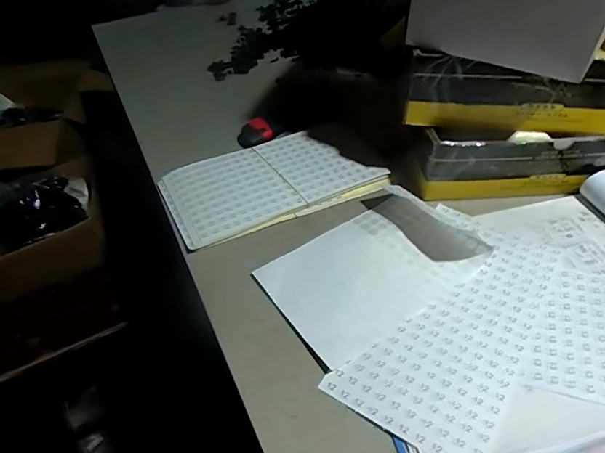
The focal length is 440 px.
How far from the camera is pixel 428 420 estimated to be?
1.026ft

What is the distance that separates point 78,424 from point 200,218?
29.41 inches

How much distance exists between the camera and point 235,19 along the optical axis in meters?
0.818

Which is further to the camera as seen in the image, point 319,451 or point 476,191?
point 476,191

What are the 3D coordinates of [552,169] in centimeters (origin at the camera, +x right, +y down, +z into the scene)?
(25.3, -5.8, 45.0)

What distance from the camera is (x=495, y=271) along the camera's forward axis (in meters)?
0.400

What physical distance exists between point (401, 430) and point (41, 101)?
1.087 meters

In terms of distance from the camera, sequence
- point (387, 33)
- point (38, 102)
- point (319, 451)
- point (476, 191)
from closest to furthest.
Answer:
point (319, 451) < point (476, 191) < point (387, 33) < point (38, 102)

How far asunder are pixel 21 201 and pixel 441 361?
74.4 cm

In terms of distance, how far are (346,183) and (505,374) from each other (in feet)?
0.811

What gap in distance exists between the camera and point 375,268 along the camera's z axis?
40.9cm

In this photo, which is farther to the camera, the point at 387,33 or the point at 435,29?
the point at 387,33

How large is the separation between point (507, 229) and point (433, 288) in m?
0.112

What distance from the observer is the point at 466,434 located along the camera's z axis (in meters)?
0.305

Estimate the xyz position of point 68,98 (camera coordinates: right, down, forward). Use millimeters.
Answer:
(-529, -290, 1002)

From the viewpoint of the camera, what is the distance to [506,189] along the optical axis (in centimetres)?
47.1

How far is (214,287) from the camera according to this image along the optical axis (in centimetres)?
40.7

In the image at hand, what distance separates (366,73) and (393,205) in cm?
29.4

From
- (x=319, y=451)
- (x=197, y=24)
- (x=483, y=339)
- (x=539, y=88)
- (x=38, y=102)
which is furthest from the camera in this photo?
(x=38, y=102)

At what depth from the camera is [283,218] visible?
466mm

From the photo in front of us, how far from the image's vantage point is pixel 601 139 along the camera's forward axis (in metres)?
0.425

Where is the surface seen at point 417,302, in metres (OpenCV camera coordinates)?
(0.099, 0.065, 0.380)

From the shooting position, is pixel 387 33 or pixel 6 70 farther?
pixel 6 70
